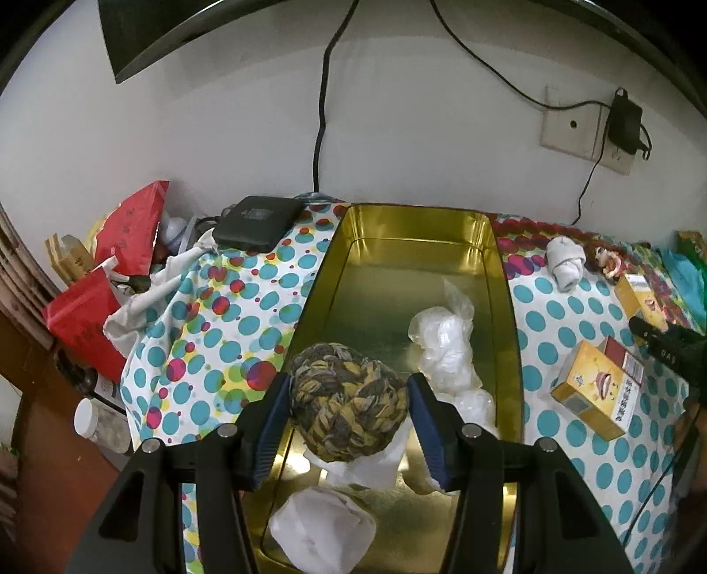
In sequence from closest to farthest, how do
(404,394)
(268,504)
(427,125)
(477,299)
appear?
(404,394), (268,504), (477,299), (427,125)

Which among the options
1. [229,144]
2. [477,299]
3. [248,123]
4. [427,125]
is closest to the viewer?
[477,299]

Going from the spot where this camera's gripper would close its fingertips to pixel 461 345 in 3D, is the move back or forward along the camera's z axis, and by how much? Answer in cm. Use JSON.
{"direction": "forward", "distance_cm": 4.6}

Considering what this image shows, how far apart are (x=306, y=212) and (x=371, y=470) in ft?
1.095

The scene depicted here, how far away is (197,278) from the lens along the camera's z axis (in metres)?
0.321

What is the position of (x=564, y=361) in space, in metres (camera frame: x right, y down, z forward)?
(0.200, 0.052, 0.190)

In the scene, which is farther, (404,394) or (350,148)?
(350,148)

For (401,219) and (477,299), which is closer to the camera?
(477,299)

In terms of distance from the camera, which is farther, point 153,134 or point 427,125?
point 153,134

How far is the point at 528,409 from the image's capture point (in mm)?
174

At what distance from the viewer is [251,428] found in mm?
75

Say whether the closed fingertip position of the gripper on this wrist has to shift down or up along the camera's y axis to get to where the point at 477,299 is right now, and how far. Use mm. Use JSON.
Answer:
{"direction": "up", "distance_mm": 41}

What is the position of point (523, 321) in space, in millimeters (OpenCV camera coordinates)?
(168, 15, 223)

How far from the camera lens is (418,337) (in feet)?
0.642

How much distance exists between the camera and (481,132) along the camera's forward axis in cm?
25.0

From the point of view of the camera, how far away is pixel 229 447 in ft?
0.217

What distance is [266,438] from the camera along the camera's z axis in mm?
75

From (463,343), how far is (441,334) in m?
0.018

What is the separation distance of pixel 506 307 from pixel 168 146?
52.2 cm

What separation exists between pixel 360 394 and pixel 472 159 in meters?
0.325

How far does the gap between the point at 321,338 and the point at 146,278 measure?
0.322 m

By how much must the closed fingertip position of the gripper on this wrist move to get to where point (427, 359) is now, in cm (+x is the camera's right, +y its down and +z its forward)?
(5.5, 0.3, 5.4)

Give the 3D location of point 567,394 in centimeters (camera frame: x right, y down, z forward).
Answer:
(17.6, 7.2, 15.8)

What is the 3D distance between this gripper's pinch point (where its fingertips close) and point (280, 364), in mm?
122

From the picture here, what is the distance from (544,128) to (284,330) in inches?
15.12

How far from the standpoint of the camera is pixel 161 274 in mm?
308

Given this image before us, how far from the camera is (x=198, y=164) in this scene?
0.354 metres
